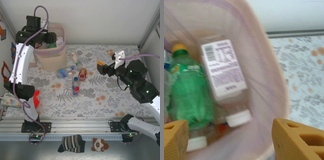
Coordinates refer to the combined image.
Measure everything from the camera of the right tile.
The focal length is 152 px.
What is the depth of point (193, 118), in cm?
22.5
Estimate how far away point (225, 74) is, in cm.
25.0
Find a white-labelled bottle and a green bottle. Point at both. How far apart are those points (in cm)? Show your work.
White-labelled bottle: at (223, 70), depth ~ 25.1 cm
Green bottle: at (188, 93), depth ~ 23.7 cm
Difference in the image plane ~ 6.5 cm
Depth difference = 25.1 - 23.7 = 1.4 cm
Distance = sqrt(difference in the image plane**2 + depth difference**2) = sqrt(6.5**2 + 1.4**2) = 6.6 cm
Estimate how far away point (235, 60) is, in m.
0.260
